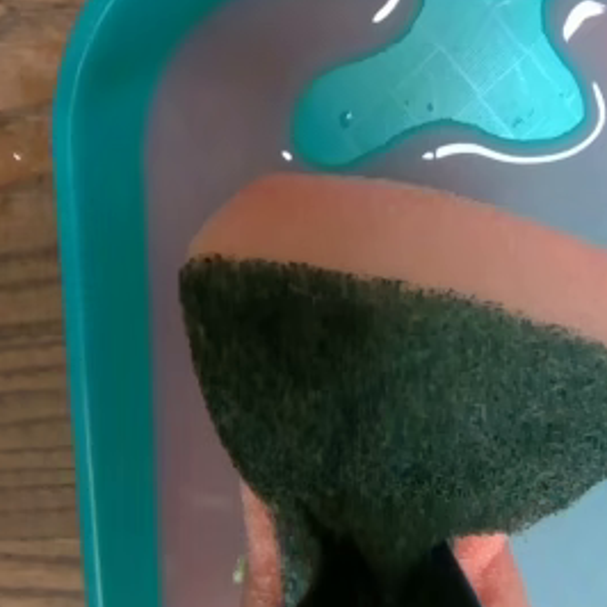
Q: How wide do my fingers need to spread to hold the dark green sponge at <423, 414>? No need to be exact. Reply in plain English.
A: Roughly 30 mm.
Q: What's the real length of the dark green sponge at <423, 414>, longest dimension? No need to be exact. Reply in plain English.
A: About 48 mm.
Q: Estimate depth: the dark green sponge at <423, 414>. No need to be exact. Reply in plain English.
A: 82 mm.
